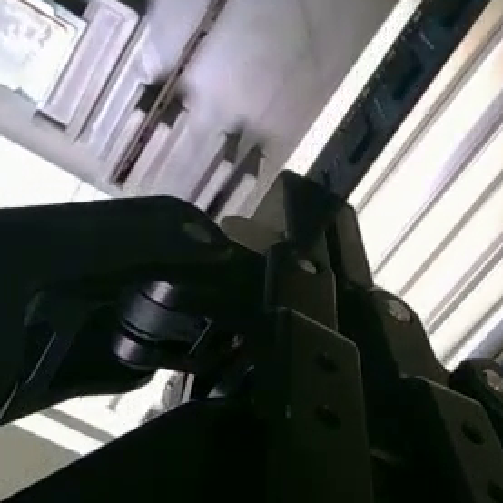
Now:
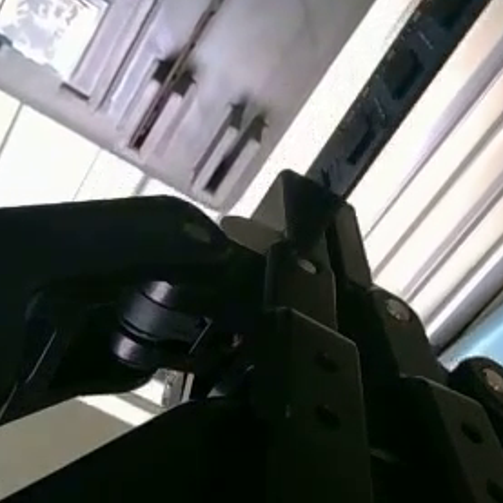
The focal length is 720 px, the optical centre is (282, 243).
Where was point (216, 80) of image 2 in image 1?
[209, 107]
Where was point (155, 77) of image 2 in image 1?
[140, 104]
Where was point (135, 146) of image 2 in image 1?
[118, 181]
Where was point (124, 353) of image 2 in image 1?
on the gripper
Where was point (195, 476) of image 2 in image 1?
on the gripper
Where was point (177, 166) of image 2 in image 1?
hidden
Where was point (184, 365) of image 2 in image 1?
on the gripper
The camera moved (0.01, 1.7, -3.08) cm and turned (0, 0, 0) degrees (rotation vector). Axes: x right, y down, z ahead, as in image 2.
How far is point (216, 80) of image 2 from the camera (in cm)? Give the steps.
In image 1: (209, 107)
Lens distortion: small
Without the rotation = (209, 107) rotated by (0, 0, 0) degrees = (209, 107)
Disparity in y = 107 - 80 = 27 px
Pixels from centre = 107 - 243 = -136 px
Depth = (focal length · move down - pixels from centre · move ahead) / disparity = (720 · 1.7 - (-136) · (-3.08)) / 27 = (1224 - 418.88) / 27 = 805.12 / 27 = 29.8 cm
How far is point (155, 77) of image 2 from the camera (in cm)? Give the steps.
In image 1: (140, 104)
Lens distortion: small
Without the rotation = (140, 104) rotated by (0, 0, 0) degrees = (140, 104)
Disparity in y = 104 - 77 = 27 px
Pixels from centre = 104 - 243 = -139 px
Depth = (focal length · move down - pixels from centre · move ahead) / disparity = (720 · 1.7 - (-139) · (-3.08)) / 27 = (1224 - 428.12) / 27 = 795.88 / 27 = 29.5 cm
